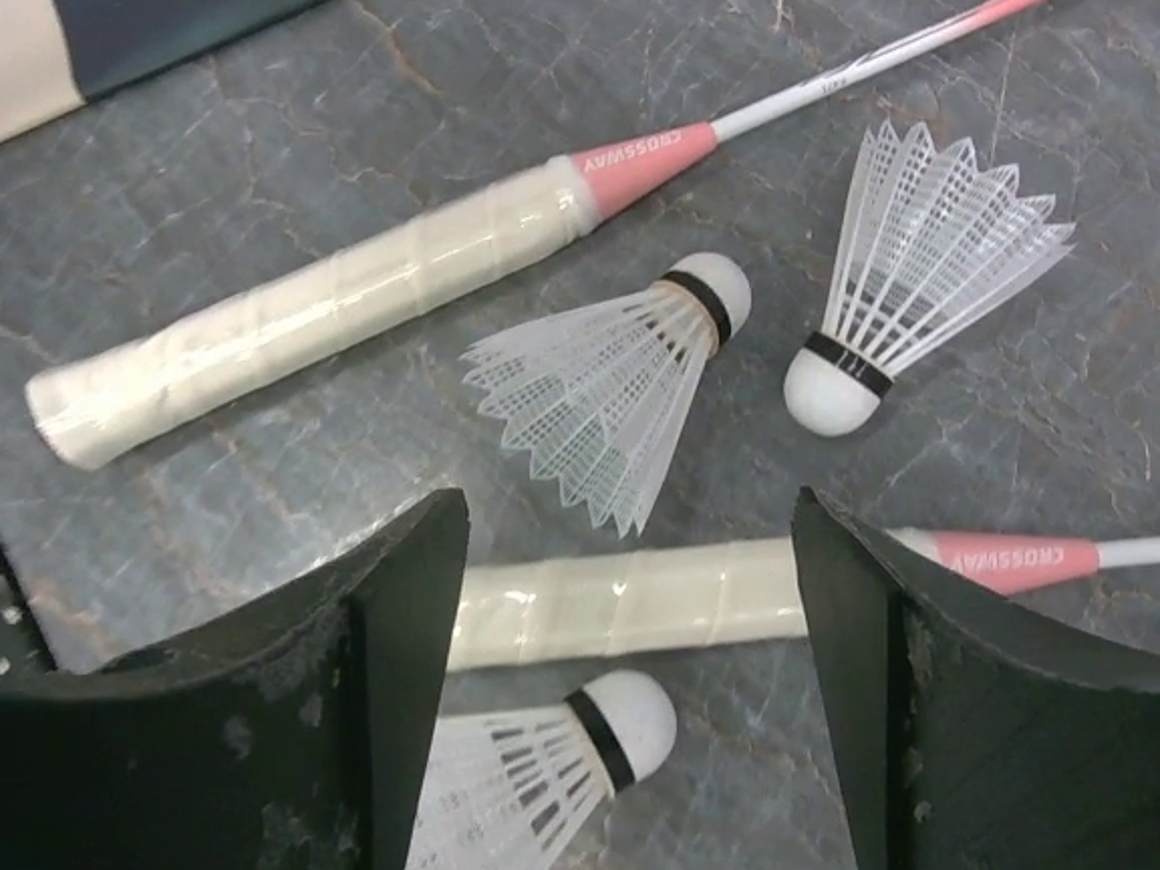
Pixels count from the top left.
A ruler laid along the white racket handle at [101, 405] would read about 16.4 cm.
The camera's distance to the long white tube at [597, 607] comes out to 19.8 cm.
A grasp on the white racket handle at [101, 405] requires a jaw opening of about 2.6 cm.
